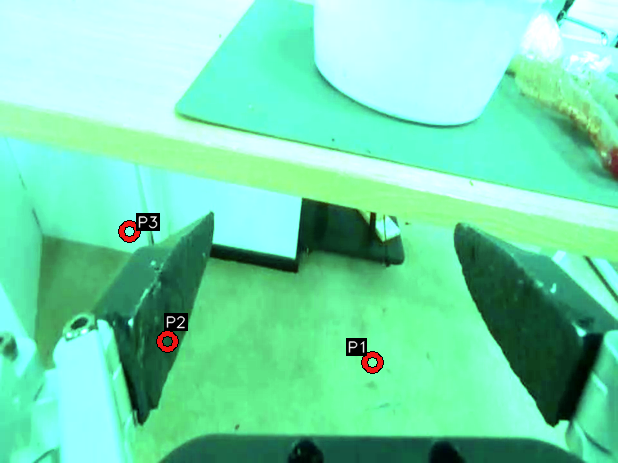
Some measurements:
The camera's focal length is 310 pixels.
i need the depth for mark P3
Approximately 1.084 m.

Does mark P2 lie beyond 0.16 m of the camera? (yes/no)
No.

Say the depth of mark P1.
Approximately 1.015 m.

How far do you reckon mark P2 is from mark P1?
Approximately 0.999 m.

